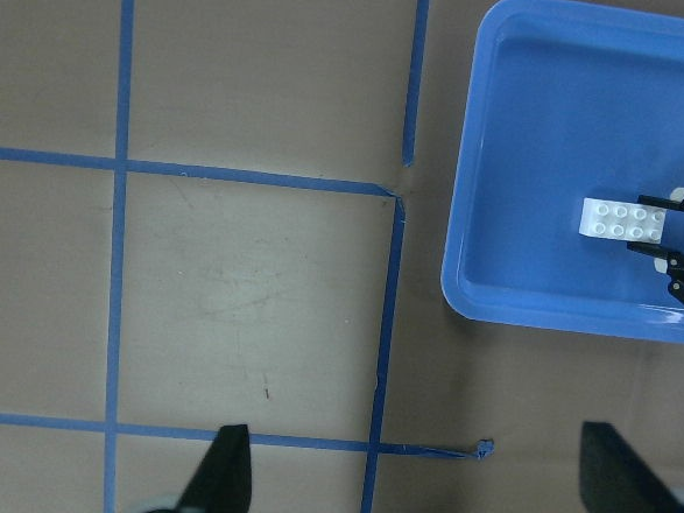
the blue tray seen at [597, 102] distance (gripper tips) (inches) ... 16
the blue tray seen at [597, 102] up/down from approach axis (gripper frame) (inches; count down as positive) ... -5
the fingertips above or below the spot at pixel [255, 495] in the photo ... above
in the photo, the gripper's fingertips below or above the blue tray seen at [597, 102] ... below
